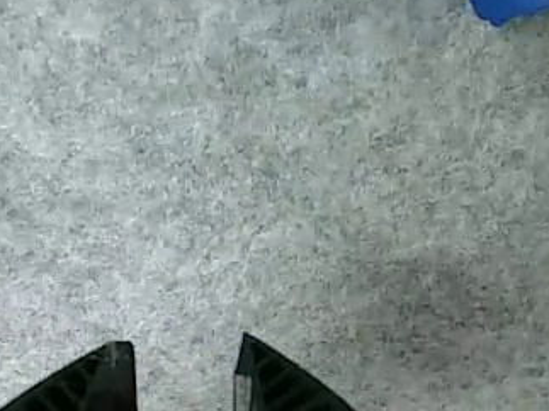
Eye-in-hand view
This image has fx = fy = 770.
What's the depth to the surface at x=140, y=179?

about 0.197 metres

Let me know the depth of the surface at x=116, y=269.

about 0.206 metres

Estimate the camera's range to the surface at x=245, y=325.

about 0.218 metres

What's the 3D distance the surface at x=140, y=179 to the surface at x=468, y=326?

about 0.101 metres

